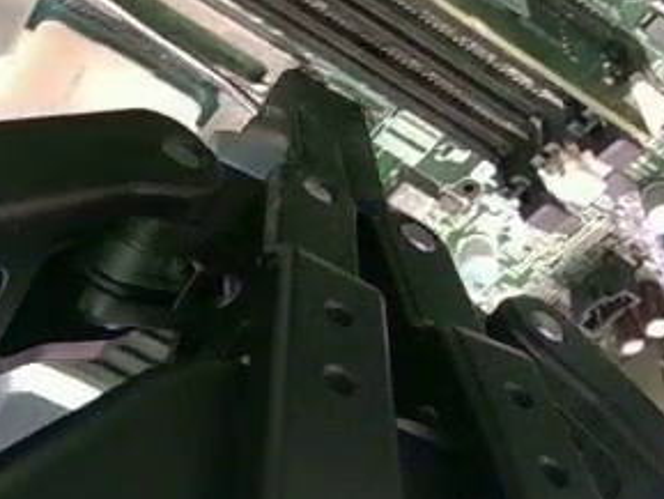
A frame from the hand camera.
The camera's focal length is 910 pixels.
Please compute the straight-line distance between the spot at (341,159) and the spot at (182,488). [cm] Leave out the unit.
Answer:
7.3
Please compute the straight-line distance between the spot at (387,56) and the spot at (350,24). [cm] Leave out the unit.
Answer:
1.0
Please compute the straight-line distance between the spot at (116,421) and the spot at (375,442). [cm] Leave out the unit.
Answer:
2.2
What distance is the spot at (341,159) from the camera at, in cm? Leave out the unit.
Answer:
13.7
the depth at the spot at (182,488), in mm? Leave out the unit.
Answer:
73
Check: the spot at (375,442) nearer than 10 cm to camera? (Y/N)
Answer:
Y
